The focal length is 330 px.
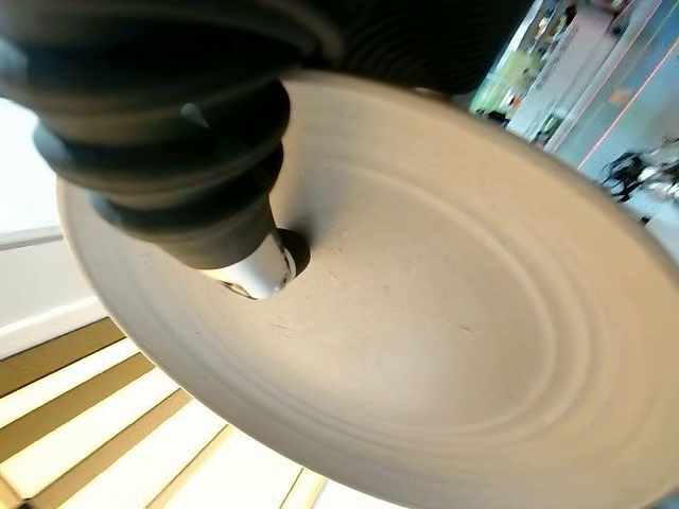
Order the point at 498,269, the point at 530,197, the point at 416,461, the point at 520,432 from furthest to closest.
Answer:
the point at 416,461 > the point at 520,432 > the point at 498,269 > the point at 530,197

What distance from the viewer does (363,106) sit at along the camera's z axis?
6.1cm

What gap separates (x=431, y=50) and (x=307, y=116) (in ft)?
0.105

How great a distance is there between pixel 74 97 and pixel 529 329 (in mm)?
108

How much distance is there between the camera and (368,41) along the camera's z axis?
63 mm

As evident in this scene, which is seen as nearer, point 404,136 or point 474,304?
point 404,136

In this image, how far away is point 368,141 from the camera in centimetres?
6.9

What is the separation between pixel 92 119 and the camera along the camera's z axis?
0.042 m

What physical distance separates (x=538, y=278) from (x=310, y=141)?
61mm

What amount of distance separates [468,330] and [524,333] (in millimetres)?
17

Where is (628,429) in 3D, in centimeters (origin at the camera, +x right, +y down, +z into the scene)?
(8.1, 4.2, 8.9)

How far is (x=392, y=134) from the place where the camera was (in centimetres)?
6.5

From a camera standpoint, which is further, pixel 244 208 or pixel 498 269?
pixel 498 269

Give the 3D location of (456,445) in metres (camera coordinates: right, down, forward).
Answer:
(0.059, 0.077, 0.151)

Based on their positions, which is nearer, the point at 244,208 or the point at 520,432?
the point at 244,208

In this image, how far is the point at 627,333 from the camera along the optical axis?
0.242 ft

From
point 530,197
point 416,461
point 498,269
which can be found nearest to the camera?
point 530,197

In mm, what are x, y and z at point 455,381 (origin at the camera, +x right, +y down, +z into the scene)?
(50, 42, 130)

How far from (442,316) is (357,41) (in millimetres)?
82

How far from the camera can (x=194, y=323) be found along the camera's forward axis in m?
0.160

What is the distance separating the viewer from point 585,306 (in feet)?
0.250

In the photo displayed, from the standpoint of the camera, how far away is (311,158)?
0.080 metres

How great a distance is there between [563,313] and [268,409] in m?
0.161
